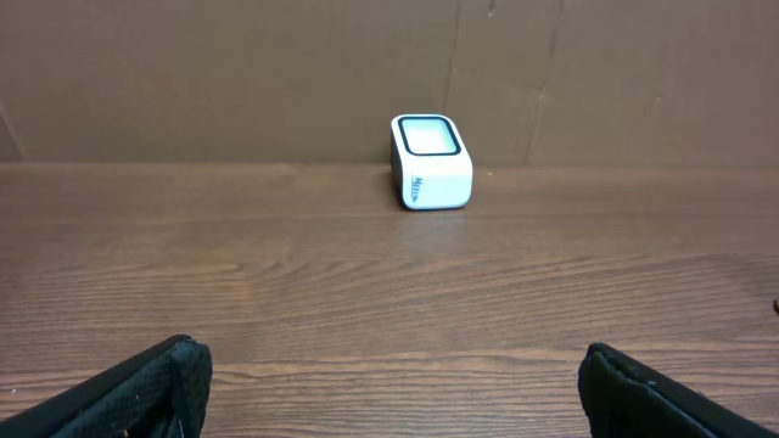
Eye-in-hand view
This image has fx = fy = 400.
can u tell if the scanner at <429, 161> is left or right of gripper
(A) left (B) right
(B) right
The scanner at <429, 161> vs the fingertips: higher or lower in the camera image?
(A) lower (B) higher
(B) higher
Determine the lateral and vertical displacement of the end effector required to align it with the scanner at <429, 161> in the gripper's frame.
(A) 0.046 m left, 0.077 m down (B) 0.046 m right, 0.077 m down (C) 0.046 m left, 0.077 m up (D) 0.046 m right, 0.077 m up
(B) 0.046 m right, 0.077 m down
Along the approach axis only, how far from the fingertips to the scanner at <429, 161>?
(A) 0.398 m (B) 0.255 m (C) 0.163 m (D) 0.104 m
(A) 0.398 m
